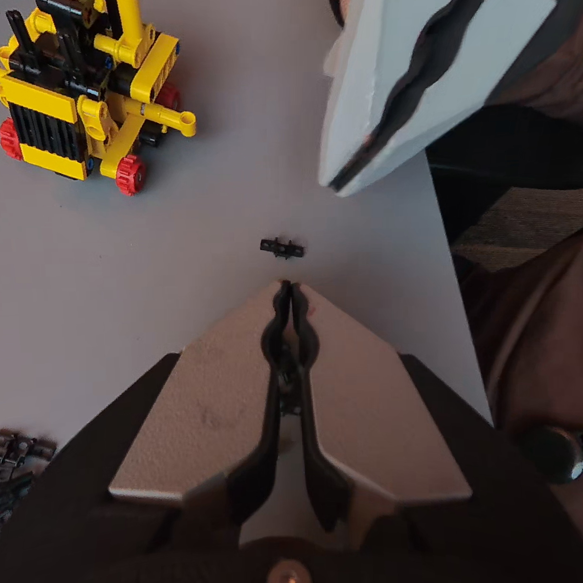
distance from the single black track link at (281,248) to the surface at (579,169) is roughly 31 cm
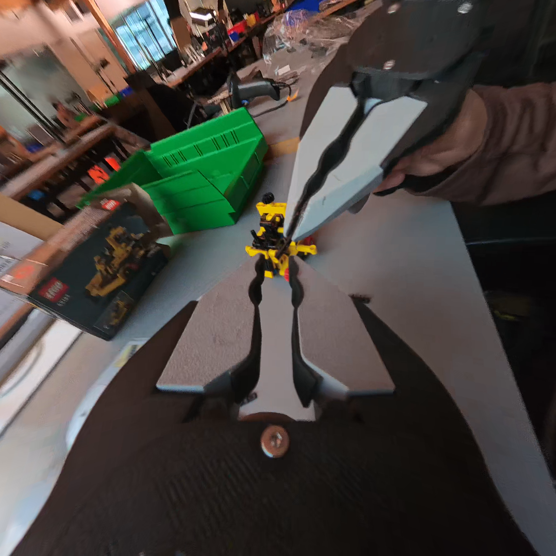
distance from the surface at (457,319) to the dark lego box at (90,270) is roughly 36 cm
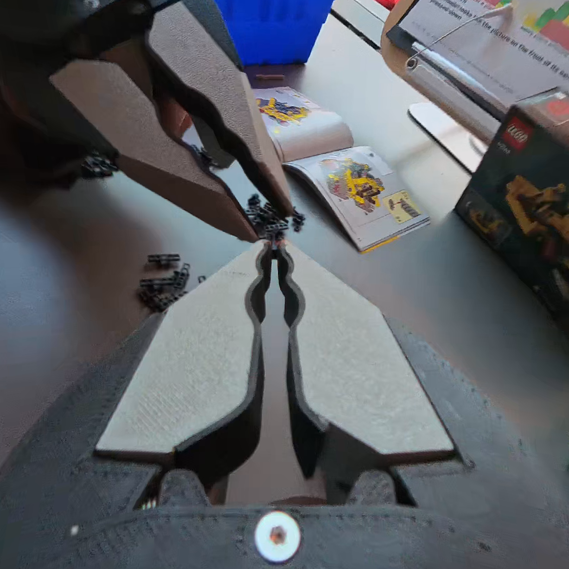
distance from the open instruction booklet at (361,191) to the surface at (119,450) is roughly 31 cm
